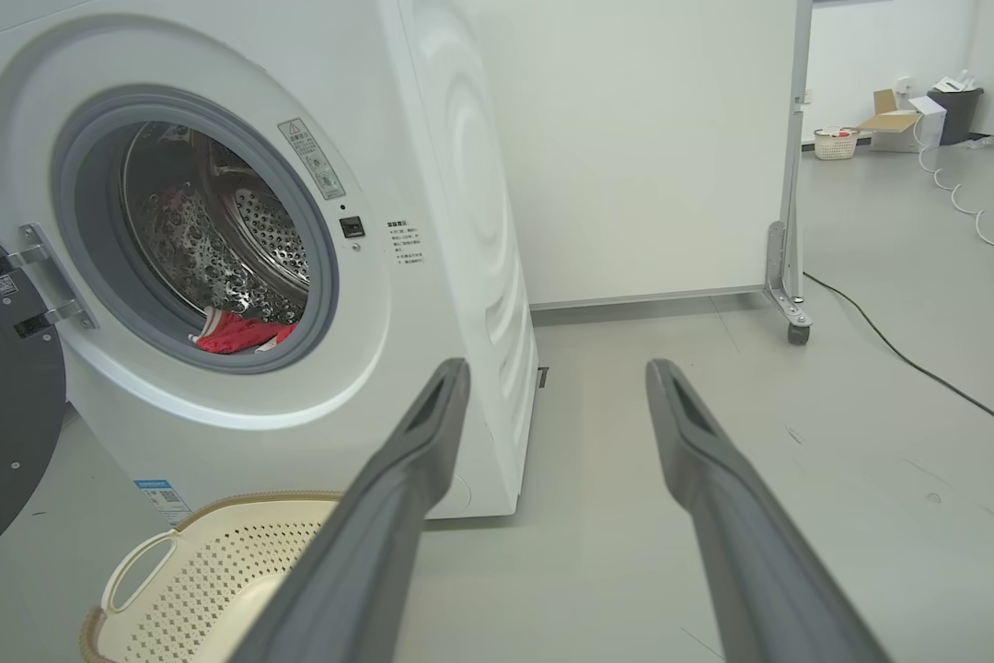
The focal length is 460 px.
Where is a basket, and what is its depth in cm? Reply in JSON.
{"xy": [182, 620], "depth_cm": 52.7}
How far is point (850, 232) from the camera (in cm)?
148.6
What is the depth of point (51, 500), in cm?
87.3
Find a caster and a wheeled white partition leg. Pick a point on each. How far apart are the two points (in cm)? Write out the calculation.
Caster: pixel (800, 332), depth ≈ 96.6 cm
Wheeled white partition leg: pixel (775, 251), depth ≈ 103.6 cm
Difference across the image ≈ 19.1 cm
Depth difference = 103.6 - 96.6 = 7.0 cm
Distance = √(difference across the image² + depth difference²) = √(19.1² + 7.0²) = 20.3 cm
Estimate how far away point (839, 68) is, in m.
2.366
